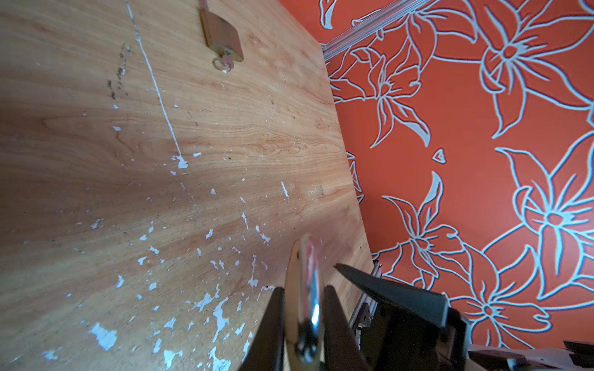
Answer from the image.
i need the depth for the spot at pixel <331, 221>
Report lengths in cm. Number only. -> 49.0
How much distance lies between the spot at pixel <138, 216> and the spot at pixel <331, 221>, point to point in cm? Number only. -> 38.0
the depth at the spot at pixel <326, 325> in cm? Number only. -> 7.1
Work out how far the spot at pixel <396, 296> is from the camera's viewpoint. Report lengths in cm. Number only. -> 15.0
